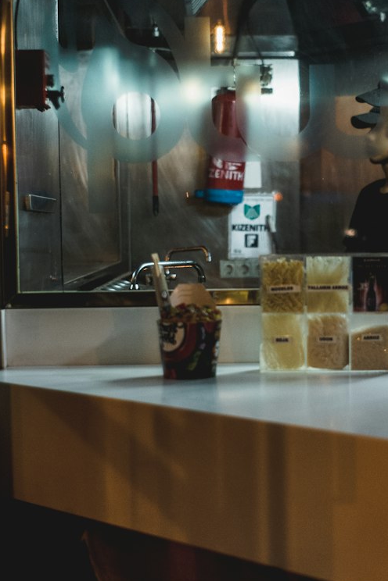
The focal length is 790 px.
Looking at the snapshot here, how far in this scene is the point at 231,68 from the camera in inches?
91.8

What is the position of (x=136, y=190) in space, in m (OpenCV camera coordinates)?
(-0.17, -0.31, 2.42)

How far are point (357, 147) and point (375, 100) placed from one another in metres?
0.14

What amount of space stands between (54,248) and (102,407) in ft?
2.99

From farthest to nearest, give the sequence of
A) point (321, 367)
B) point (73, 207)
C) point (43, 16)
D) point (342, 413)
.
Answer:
point (73, 207) > point (43, 16) > point (321, 367) > point (342, 413)

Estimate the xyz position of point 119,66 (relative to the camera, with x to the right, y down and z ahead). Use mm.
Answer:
(-218, -660, 2320)

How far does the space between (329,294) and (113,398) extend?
46cm

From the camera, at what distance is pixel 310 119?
7.84 ft

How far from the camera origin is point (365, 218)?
2.03 meters

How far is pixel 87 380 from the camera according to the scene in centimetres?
142

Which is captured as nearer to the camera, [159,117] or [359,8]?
[159,117]

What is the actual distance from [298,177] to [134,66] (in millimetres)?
612

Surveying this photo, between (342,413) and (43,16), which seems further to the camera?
(43,16)

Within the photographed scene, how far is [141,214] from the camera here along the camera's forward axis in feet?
8.00

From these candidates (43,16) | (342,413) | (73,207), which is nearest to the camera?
(342,413)

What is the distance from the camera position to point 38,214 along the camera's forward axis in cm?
192

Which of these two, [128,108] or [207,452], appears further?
[128,108]

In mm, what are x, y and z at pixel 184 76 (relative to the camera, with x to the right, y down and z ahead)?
(-26, -601, 2204)

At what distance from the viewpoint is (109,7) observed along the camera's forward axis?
2.38 meters

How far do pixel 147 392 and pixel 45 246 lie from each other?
78 cm

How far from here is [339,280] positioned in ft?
4.66

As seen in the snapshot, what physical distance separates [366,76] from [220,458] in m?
1.40

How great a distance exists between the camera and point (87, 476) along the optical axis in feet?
4.12
